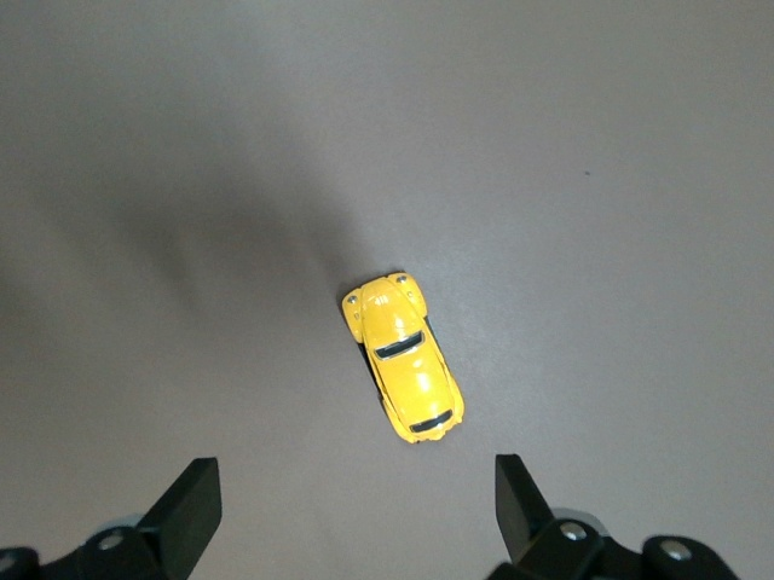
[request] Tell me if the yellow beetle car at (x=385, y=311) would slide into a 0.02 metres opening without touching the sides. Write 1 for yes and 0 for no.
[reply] 0
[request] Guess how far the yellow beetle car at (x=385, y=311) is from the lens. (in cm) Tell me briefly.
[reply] The range from the camera to the yellow beetle car at (x=385, y=311) is 26.6 centimetres.
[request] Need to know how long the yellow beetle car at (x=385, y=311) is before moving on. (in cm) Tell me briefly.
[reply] The estimated length of the yellow beetle car at (x=385, y=311) is 10.3 centimetres.
